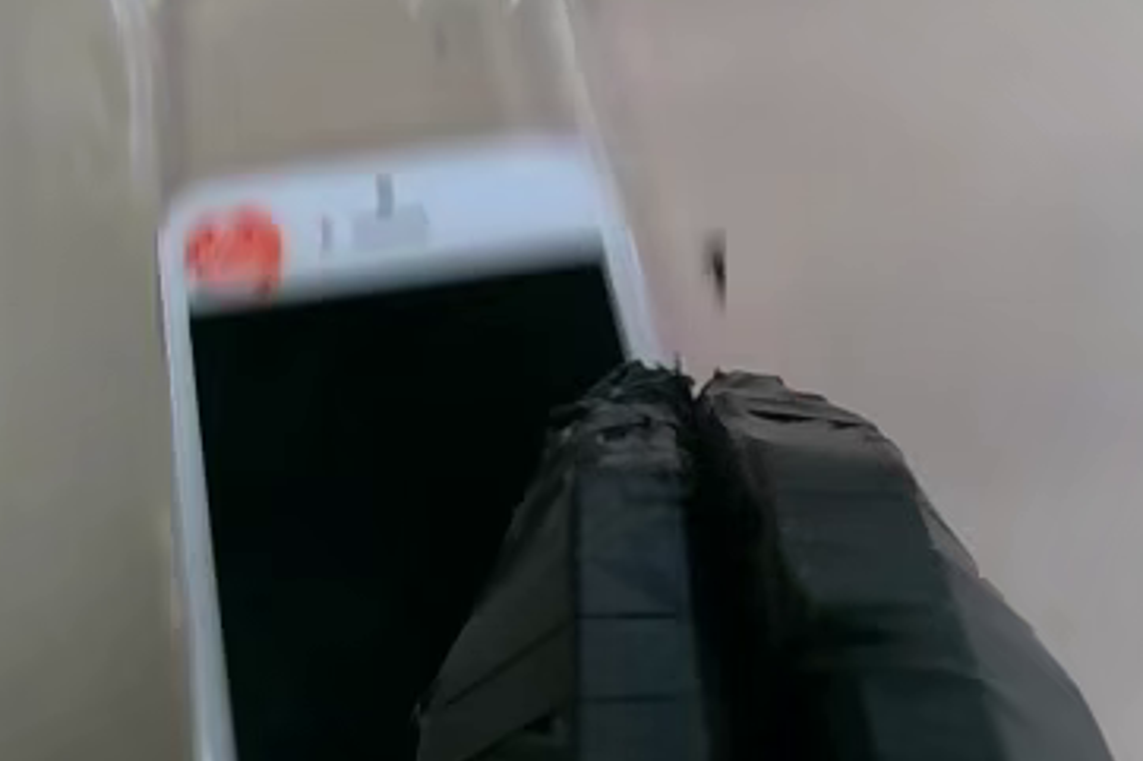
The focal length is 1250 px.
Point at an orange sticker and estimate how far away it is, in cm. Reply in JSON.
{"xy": [235, 247], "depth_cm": 14.8}
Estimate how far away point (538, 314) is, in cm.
14.9
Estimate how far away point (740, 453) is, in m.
0.074
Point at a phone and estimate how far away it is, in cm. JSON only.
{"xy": [380, 323], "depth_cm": 14.6}
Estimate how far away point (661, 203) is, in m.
0.165
